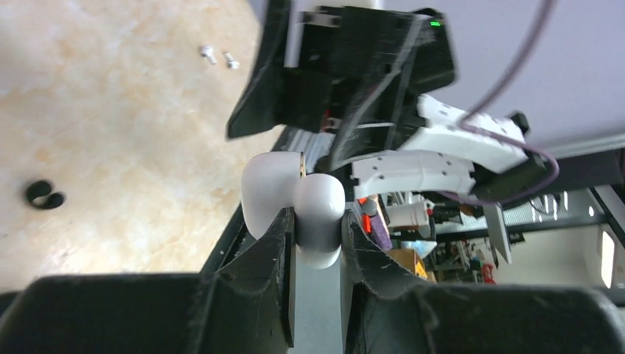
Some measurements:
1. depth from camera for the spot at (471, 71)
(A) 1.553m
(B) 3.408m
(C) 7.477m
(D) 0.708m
D
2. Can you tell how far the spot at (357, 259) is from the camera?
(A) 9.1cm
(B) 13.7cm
A
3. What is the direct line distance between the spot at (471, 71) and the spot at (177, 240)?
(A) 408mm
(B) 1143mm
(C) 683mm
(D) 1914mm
C
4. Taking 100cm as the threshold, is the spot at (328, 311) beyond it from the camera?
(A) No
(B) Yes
A
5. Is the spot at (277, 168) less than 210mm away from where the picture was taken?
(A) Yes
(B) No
A
